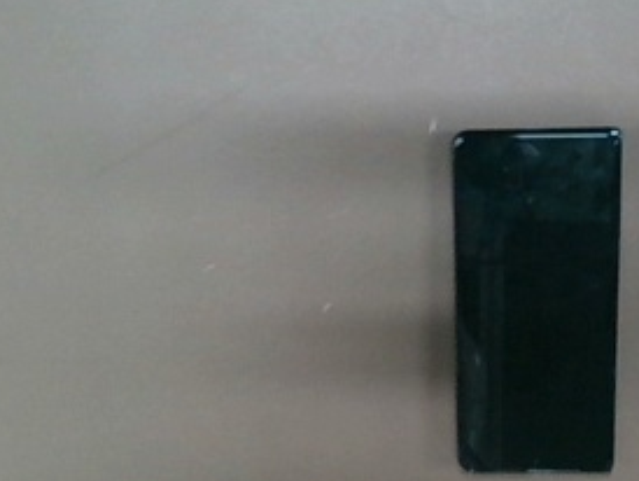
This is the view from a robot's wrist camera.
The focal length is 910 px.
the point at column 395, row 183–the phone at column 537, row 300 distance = 3.1 in.
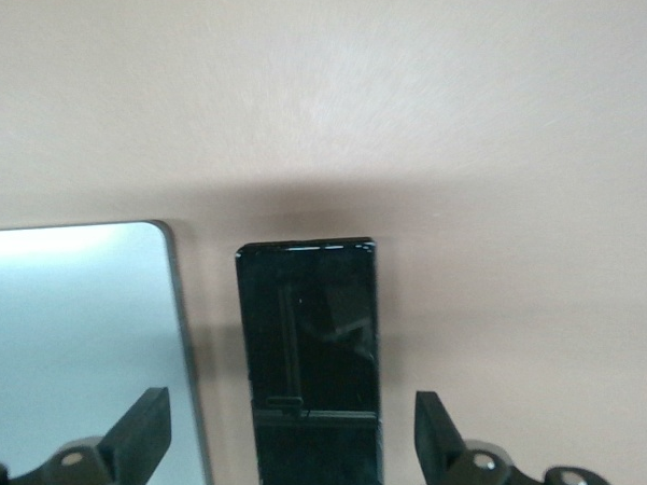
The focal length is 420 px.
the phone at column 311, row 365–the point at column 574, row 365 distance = 5.7 in.
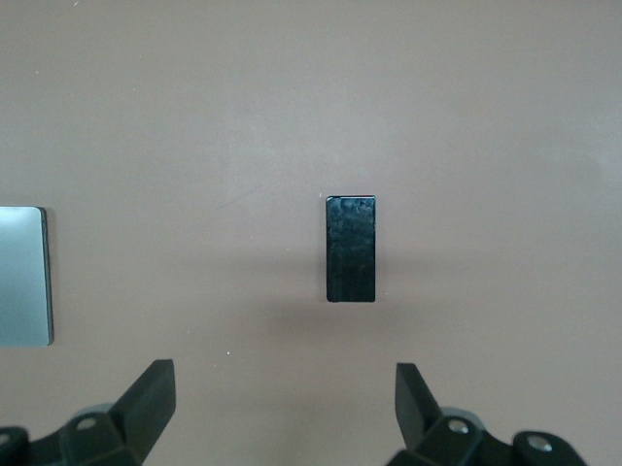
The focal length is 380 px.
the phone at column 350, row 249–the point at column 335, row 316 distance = 4.2 in.
